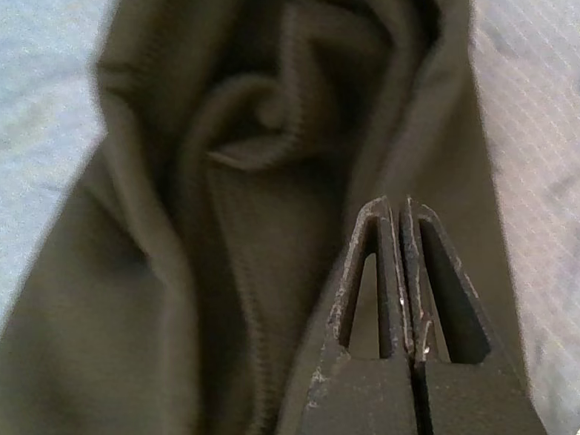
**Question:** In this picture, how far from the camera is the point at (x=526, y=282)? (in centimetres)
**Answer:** It's 21.0 centimetres away.

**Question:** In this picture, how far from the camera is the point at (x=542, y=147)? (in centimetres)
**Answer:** It's 22.3 centimetres away.

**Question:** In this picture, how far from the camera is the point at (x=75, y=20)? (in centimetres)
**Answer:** It's 26.4 centimetres away.

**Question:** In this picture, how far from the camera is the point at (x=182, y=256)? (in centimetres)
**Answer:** It's 18.8 centimetres away.

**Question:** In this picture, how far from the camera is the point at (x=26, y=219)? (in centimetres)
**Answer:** It's 23.0 centimetres away.

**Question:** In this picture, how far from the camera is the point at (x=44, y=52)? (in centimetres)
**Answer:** It's 26.2 centimetres away.

